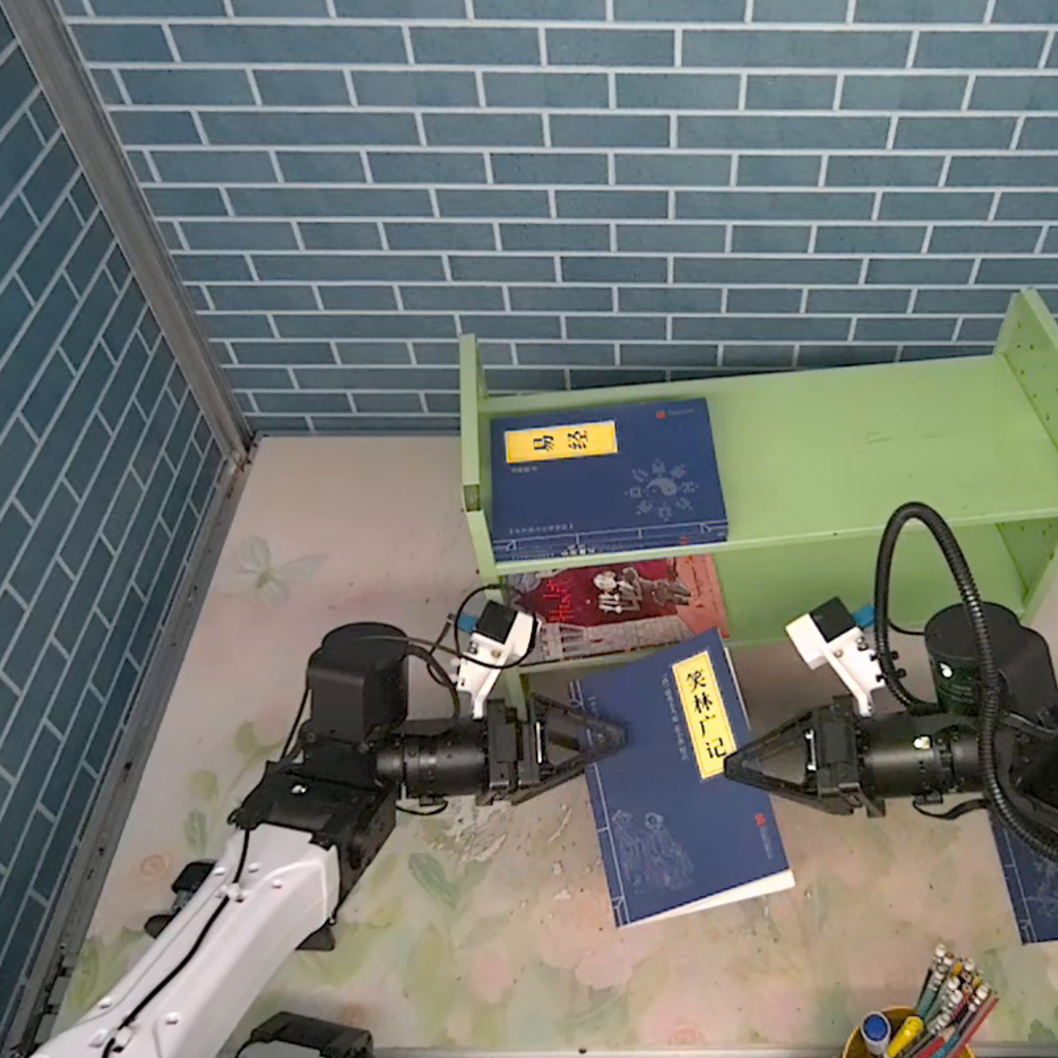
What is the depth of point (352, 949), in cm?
84.5
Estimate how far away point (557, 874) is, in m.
0.889
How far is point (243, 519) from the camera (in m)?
1.179
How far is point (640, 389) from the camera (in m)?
0.901
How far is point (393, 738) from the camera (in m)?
0.684
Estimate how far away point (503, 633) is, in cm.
74.2
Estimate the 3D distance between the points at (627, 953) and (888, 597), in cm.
40.5
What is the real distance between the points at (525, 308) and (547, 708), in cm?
59.6
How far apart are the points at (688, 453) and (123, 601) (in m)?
0.656
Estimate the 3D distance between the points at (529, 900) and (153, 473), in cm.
64.8
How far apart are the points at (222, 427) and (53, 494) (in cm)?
35.1
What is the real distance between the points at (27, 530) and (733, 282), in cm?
74.8
